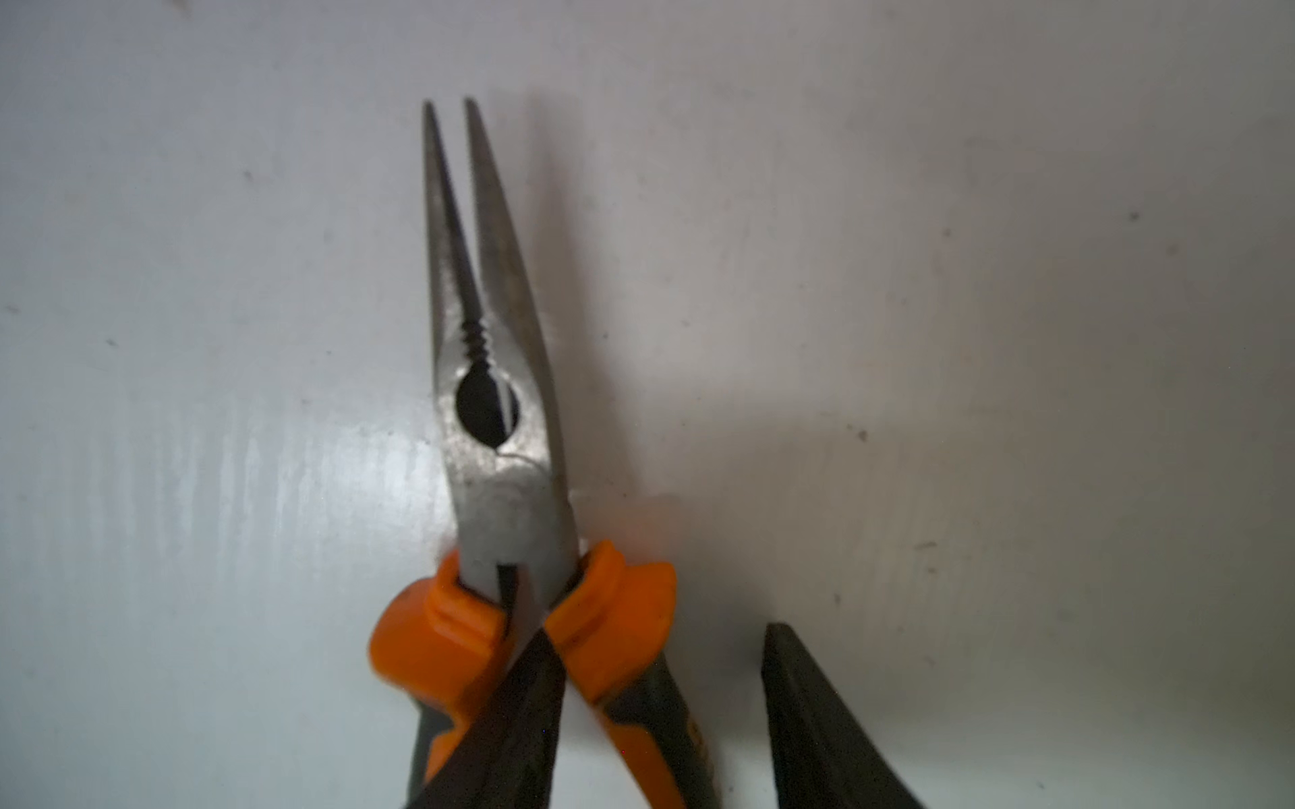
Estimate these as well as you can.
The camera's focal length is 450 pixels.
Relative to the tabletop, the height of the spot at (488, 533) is 16 millimetres.
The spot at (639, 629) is 18 millimetres above the tabletop.
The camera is 87 millimetres above the tabletop.
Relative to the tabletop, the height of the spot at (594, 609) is 17 millimetres.
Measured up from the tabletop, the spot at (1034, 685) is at 0 millimetres.
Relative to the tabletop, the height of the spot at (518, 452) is 16 millimetres.
